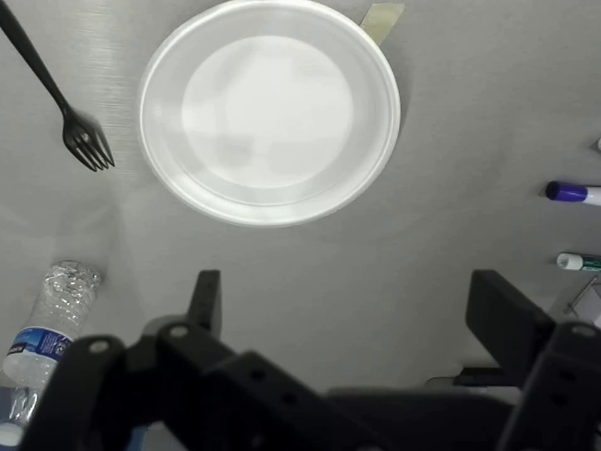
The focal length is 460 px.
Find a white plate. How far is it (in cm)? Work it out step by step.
Pixel: (269, 113)
Edge pixels: (139, 113), (399, 113)
Size in the image = 399 - 139 = 260 px
Actual size ≈ 21.6 cm
Depth = focal length × actual size / size in the image = 460 × 21.6 / 260 = 38.2 cm
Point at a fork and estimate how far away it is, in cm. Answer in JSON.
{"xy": [83, 135], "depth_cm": 42.2}
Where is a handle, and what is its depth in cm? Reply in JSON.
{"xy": [5, 19], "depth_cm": 36.1}
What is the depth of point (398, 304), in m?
0.592
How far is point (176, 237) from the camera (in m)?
0.520
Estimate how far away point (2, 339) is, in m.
0.668
